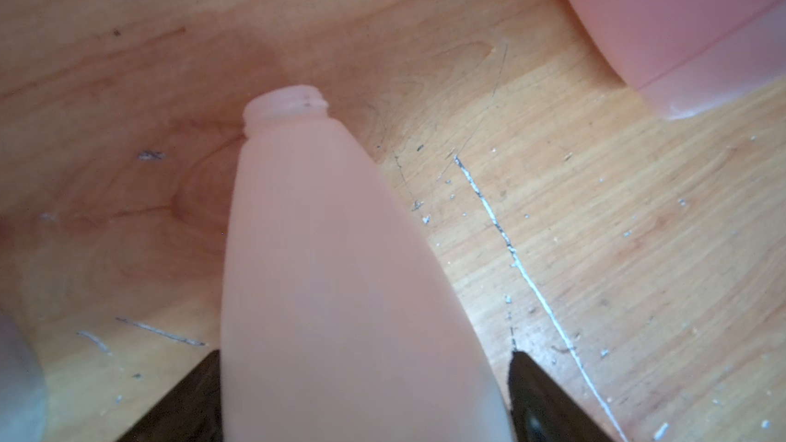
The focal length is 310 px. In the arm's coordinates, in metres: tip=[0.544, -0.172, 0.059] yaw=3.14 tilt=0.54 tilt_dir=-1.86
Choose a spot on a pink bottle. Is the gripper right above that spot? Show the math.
Pink bottle: at (689, 0)
Where the gripper would land: (374, 367)
Offset right in the picture: about 0.096 m
Offset up in the picture: about 0.106 m
Picture right, in the arm's axes = (cos(yaw), sin(yaw)) = (cos(3.14), sin(3.14)) = (-1.000, 0.002)
Picture up, in the arm's axes = (-sin(yaw), cos(yaw)) = (-0.002, -1.000)
Move = offset right * picture right + offset up * picture up = 0.096 * (-1.000, 0.002) + 0.106 * (-0.002, -1.000) = (-0.096, -0.106) m
Target = tip + move = (0.544, -0.172) + (-0.096, -0.106) = (0.448, -0.278) m
Distance to move = sqrt((-0.096)^2 + (-0.106)^2) = 0.143 m
Lined up (within 0.02 m)? 0.143 >= 0.02, so no
